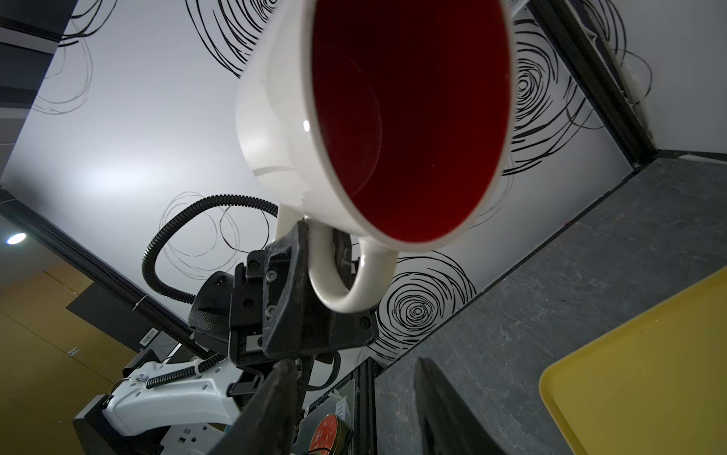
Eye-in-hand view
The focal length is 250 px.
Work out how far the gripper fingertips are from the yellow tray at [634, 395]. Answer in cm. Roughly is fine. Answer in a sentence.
From the fingertips, the distance to the yellow tray comes to 39 centimetres.
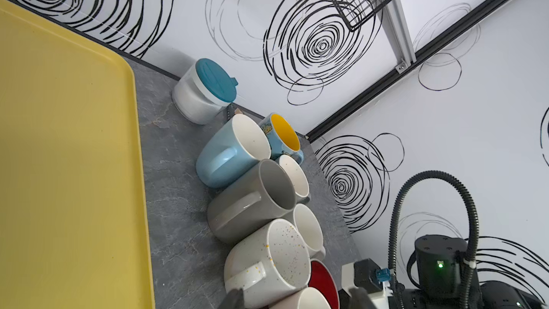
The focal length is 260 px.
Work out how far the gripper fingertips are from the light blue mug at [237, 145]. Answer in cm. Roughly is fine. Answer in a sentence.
From the fingertips, the distance to the light blue mug at [237, 145] comes to 28 centimetres.
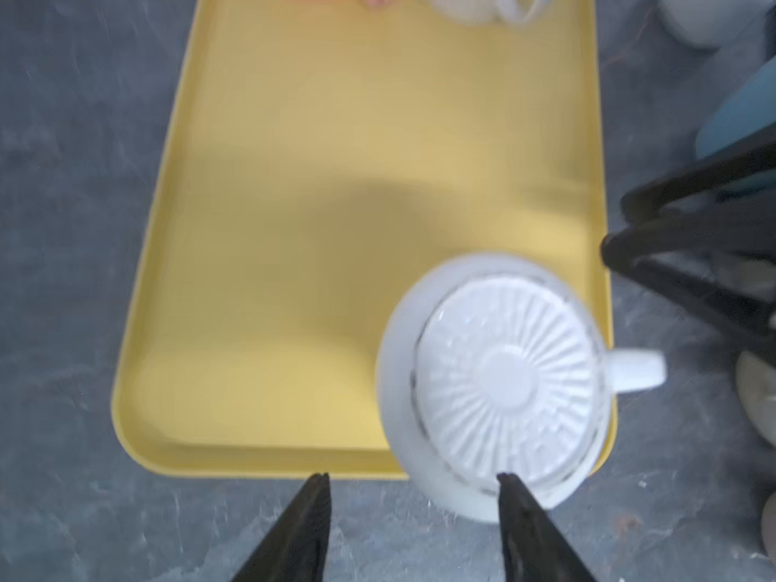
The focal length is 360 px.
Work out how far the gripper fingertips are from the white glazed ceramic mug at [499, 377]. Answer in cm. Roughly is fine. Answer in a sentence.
From the fingertips, the distance to the white glazed ceramic mug at [499, 377] comes to 5 centimetres.
